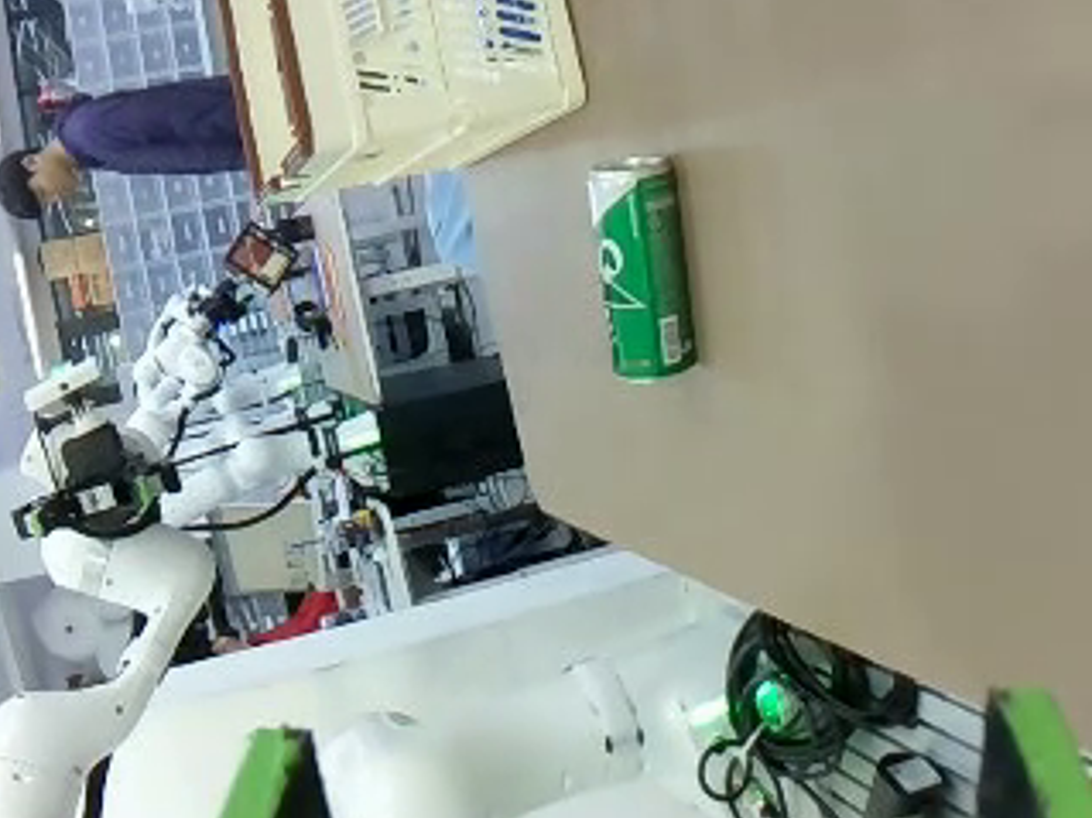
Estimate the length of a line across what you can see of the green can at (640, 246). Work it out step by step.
Physical size ~ 13.3 cm
Opposite edges: (629, 158), (658, 379)
Size in pixels = sqrt((658 - 629)**2 + (379 - 158)**2) = 223 px
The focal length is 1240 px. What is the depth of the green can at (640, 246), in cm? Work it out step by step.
Distance from the camera = focal length * physical size / size in pixels = 1240 * 13.3 / 223 = 74.0 cm
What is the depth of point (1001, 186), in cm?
43.8
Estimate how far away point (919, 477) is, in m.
0.53
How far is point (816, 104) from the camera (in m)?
0.56
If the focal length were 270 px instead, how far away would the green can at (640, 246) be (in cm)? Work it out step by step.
Distance from the camera = focal length * physical size / size in pixels = 270 * 13.3 / 223 = 16.1 cm
